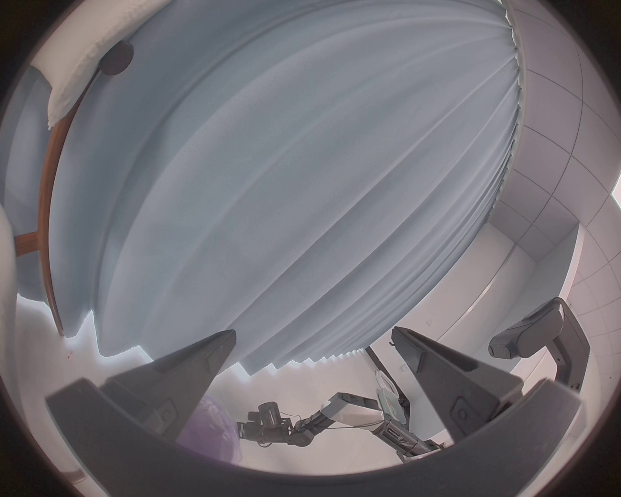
Estimate how far from the lens pixel column 222, row 116 is. [mm]

139 millimetres

I'm checking: pixel column 259, row 149 further than 400 millimetres from the camera? True or false?

False

From where this photo was taken, how far away is pixel column 199, row 172 in mm?

178 millimetres

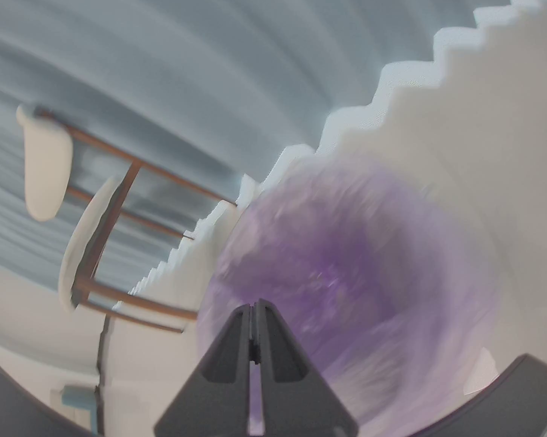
Estimate how far from the lens pixel column 147, row 163 is. [mm]

501 millimetres

I'm checking: pixel column 212, row 139 further than 1000 millimetres from the camera? True or false?

False

From where this photo was taken, how far away is pixel column 234, row 282 in mm?

197 millimetres

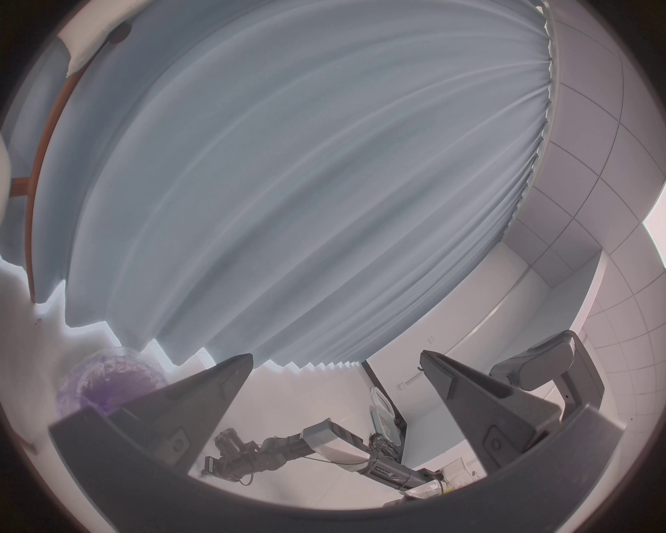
Estimate how far from the lens pixel column 285, row 242 is. [mm]

399 millimetres

I'm checking: pixel column 296, row 137 further than 470 millimetres from the camera? True or false?

False

From where this photo was taken, how far away is pixel column 390, row 183 in mm?

376 millimetres

